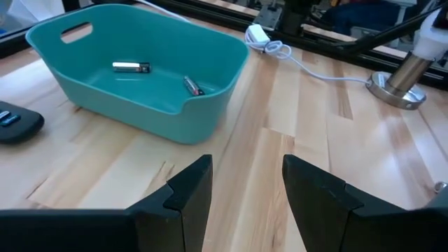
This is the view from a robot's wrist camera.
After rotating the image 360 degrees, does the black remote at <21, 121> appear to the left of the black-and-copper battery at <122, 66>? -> yes
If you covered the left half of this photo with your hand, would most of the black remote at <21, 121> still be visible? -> no
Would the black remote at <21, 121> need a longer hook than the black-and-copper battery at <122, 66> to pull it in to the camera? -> no
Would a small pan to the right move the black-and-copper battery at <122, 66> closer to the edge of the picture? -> yes
